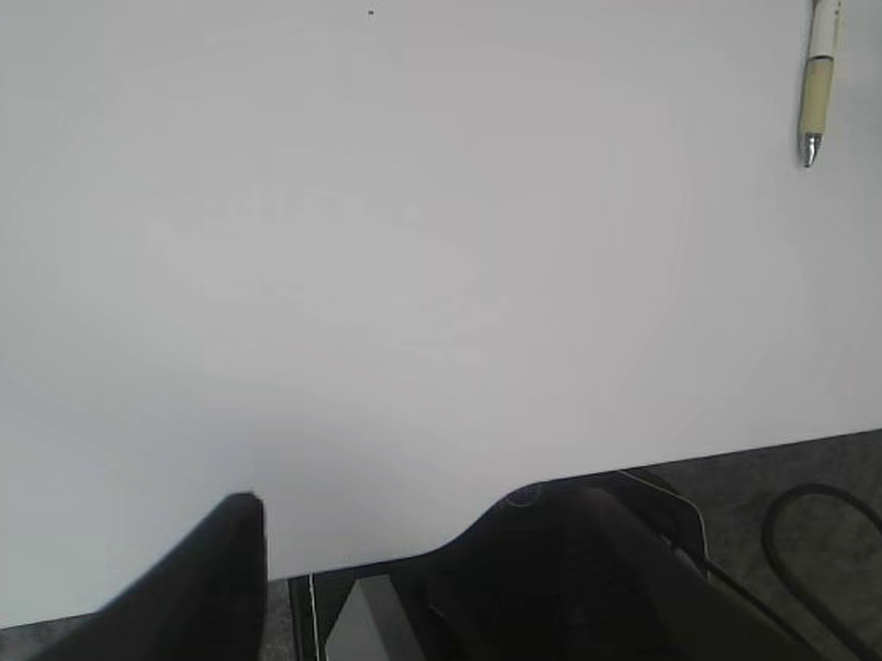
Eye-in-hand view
1. What is the lateral distance, with direction, from the gripper tips to the grey pen?
7.8 in right
2. In the gripper's camera frame: up or down to point at the grey pen?
up
3. How far past the fingertips, in the pointing direction, is the grey pen?
11.7 in
